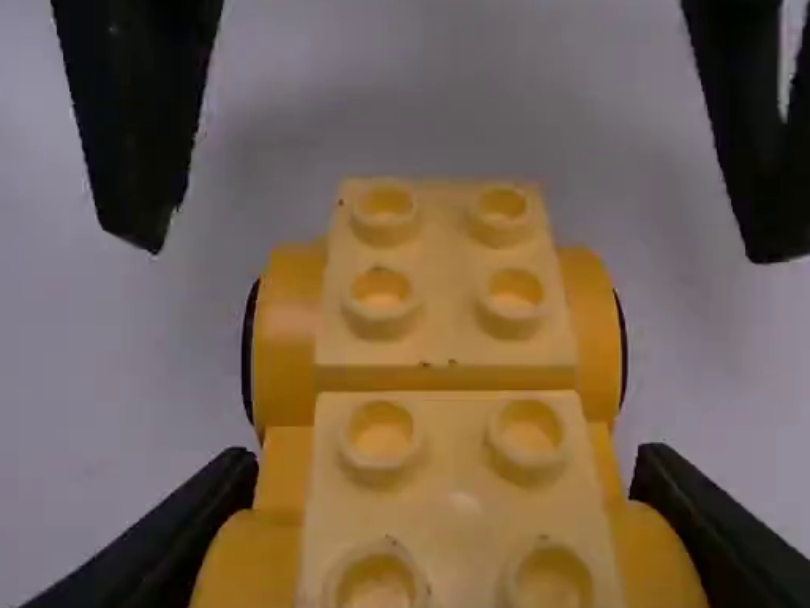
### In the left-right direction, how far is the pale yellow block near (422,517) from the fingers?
It's 0.4 cm left.

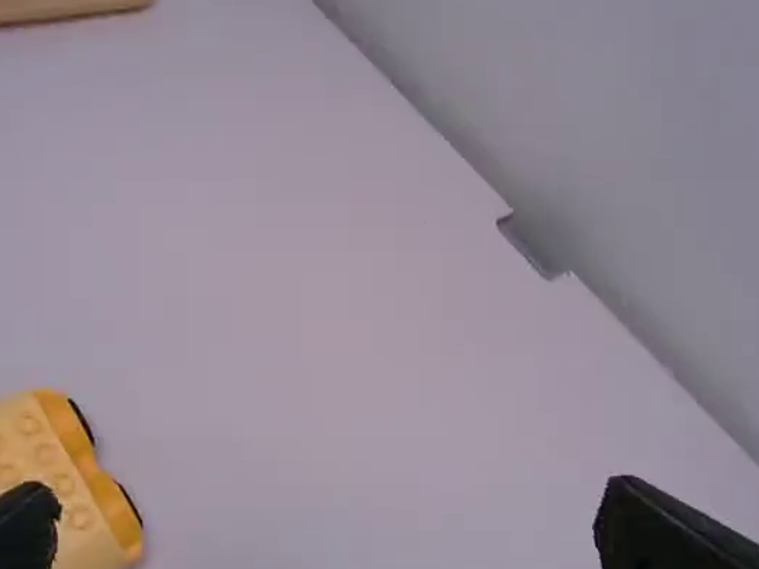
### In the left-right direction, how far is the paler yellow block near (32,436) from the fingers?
It's 13.0 cm left.

